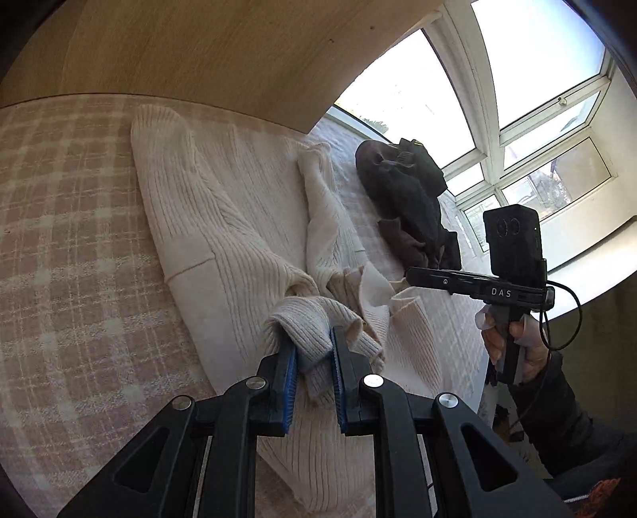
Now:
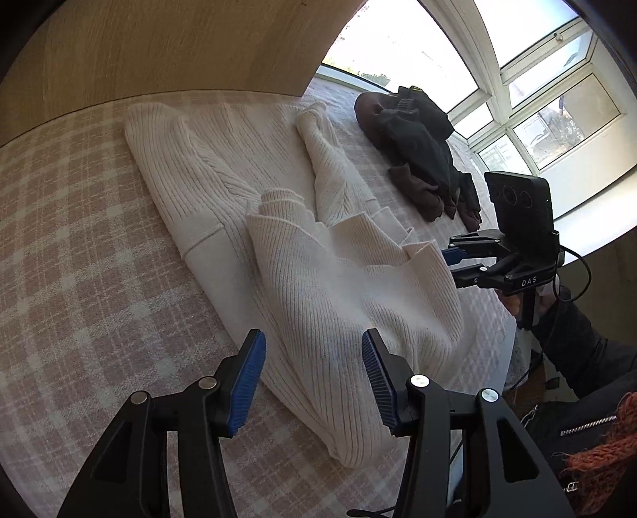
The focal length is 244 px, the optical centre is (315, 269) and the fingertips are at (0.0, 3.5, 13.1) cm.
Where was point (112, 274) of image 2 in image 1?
[90, 282]
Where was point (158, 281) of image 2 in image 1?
[137, 301]
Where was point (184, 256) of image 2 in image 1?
[169, 280]
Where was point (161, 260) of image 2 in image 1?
[143, 279]
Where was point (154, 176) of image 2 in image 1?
[151, 186]
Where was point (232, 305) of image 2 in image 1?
[212, 340]
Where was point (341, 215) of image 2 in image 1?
[330, 264]
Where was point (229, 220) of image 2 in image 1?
[220, 251]
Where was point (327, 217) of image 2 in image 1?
[316, 263]
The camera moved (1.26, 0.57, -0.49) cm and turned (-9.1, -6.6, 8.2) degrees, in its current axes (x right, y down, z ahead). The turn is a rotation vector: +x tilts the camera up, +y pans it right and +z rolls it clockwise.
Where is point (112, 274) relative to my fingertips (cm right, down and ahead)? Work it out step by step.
In image 1: (90, 282)
Lens distortion: too large to triangulate
Depth by eye ~ 12.1 cm
Right of the camera ~ -13.5 cm
Down from the camera ~ 0.3 cm
Offset = (right, down, depth) - fingertips = (-13.5, 0.3, 12.1) - (0.0, 3.5, 13.1) = (-13.5, -3.2, -1.0) cm
Between the fingers? no
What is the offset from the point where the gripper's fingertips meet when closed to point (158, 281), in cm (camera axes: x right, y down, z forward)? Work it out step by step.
In image 1: (137, 301)
Lens distortion: too large to triangulate
Depth by eye ~ 13.9 cm
Right of the camera ~ -10.5 cm
Down from the camera ~ 0.8 cm
Offset = (right, down, depth) - fingertips = (-10.5, 0.8, 13.9) - (0.0, 3.5, 13.1) = (-10.5, -2.7, 0.8) cm
Between the fingers? no
